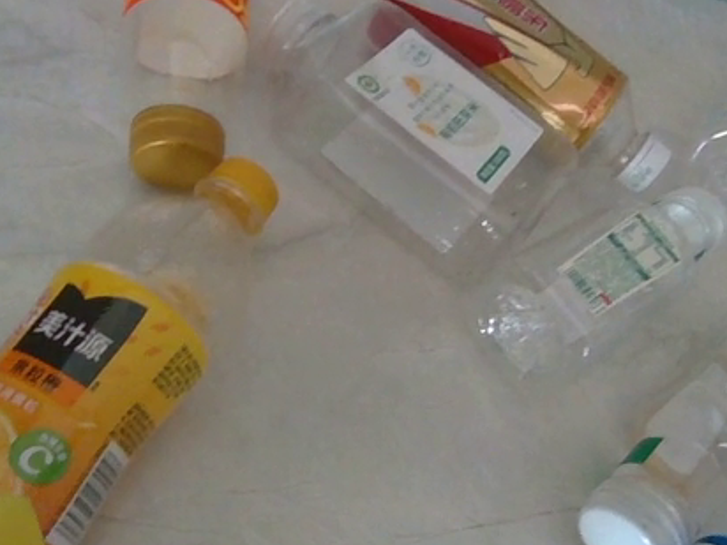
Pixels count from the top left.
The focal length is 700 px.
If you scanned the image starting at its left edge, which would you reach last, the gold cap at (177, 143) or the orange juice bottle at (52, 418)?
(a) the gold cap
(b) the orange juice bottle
(a) the gold cap
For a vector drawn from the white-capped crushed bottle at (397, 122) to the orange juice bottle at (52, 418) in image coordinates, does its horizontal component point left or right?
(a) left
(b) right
(a) left
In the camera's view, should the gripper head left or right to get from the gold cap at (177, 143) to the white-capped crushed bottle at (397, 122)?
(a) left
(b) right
(b) right
